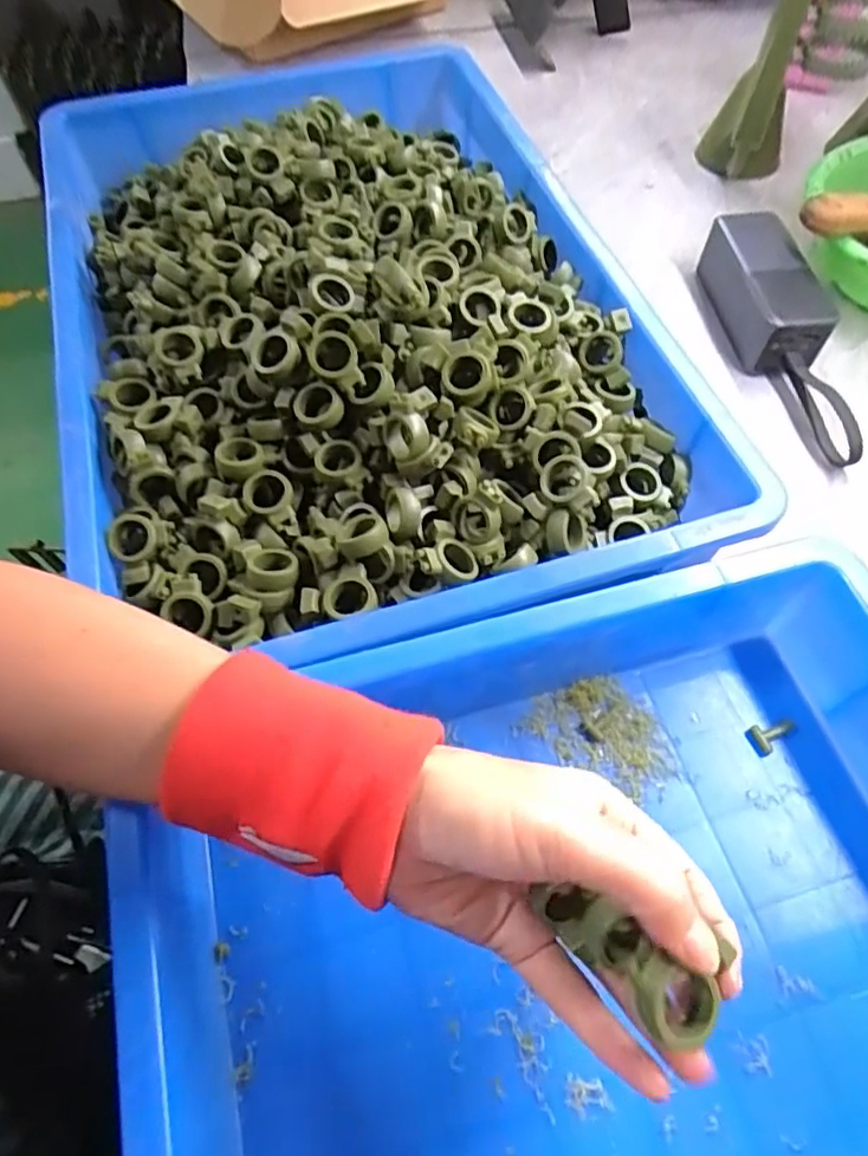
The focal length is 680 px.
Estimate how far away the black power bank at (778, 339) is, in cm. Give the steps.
Opposite edges: (725, 214), (849, 466)
True size: about 20.9 cm
Size in pixels = sqrt((849 - 725)^2 + (466 - 214)^2) = 281 px
Distance from the camera = focal length * true size / size in pixels = 680 * 20.9 / 281 = 50.6 cm
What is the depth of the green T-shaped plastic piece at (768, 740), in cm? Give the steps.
Opposite edges: (755, 753), (790, 720)
True size: about 2.6 cm
Size in pixels = sqrt((790 - 755)^2 + (753 - 720)^2) = 48 px
Distance from the camera = focal length * true size / size in pixels = 680 * 2.6 / 48 = 36.8 cm
